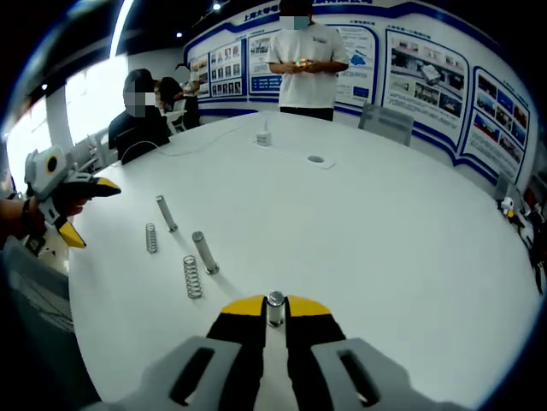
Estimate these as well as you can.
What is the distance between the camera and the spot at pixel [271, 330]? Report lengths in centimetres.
Estimated at 14.1 centimetres.
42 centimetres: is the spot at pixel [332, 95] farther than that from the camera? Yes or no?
Yes.
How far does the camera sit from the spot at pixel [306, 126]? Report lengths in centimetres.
About 74.1 centimetres from the camera.
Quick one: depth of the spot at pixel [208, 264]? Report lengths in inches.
Depth: 7.0 inches.
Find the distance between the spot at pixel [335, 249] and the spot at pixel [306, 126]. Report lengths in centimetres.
Roughly 67.9 centimetres.
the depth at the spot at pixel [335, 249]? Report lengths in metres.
0.217 metres from the camera.
